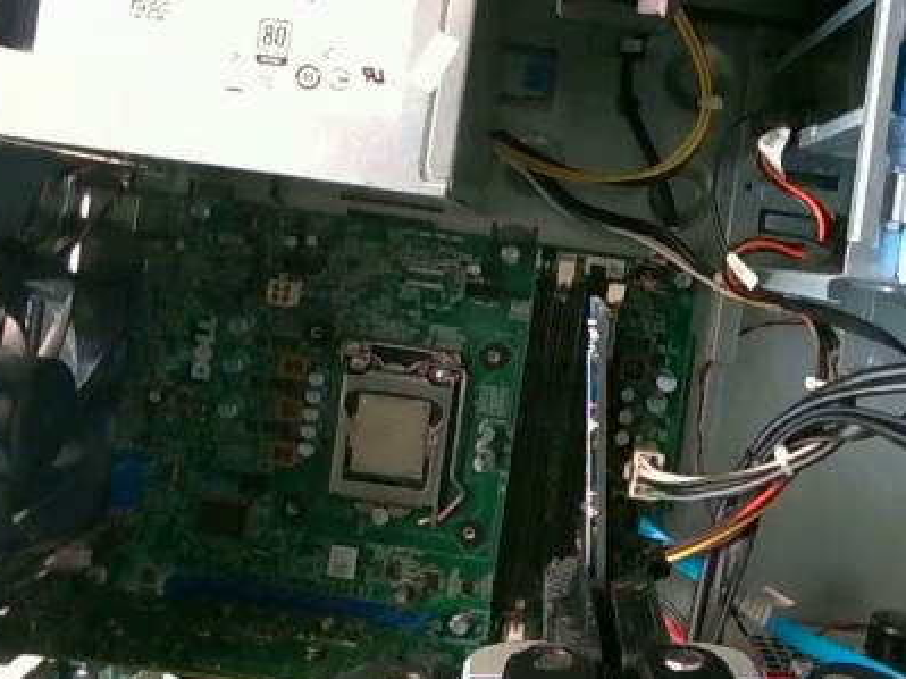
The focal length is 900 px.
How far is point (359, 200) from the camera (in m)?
0.384
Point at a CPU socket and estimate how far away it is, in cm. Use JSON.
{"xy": [403, 394], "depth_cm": 37.2}
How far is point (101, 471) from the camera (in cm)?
32.1
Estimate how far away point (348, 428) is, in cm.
37.1
